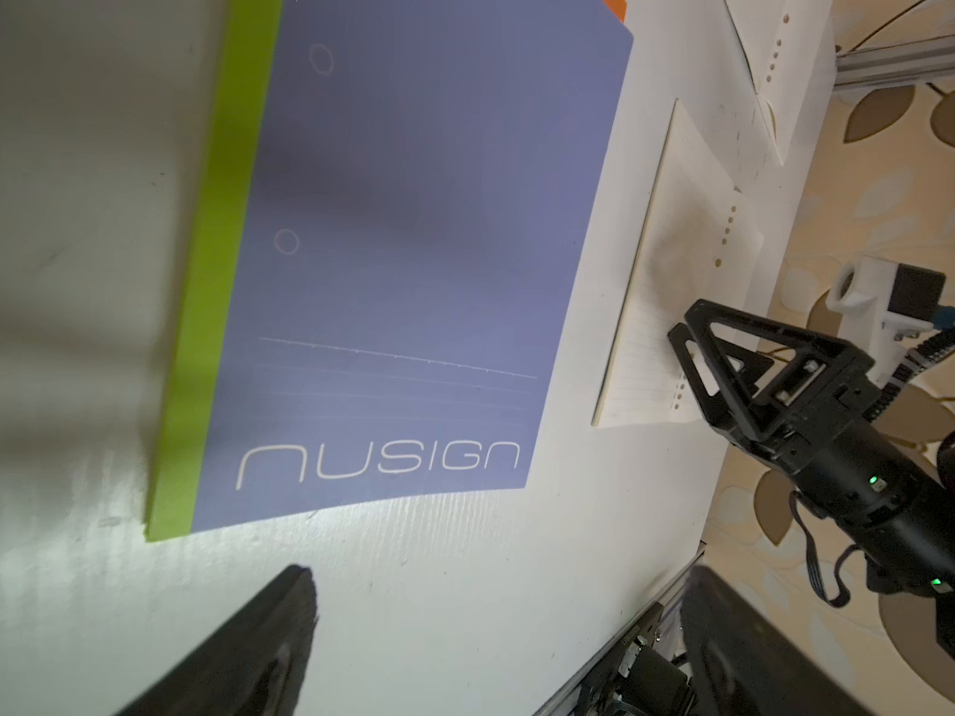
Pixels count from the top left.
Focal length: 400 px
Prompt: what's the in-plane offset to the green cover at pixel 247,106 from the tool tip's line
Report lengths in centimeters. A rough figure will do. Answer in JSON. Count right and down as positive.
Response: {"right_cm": -7, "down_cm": -10}

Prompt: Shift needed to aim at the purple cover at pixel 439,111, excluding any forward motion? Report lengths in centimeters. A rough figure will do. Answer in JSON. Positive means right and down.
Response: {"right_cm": -2, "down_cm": -10}

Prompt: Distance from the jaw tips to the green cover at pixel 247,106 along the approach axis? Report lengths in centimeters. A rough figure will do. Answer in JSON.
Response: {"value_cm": 6}

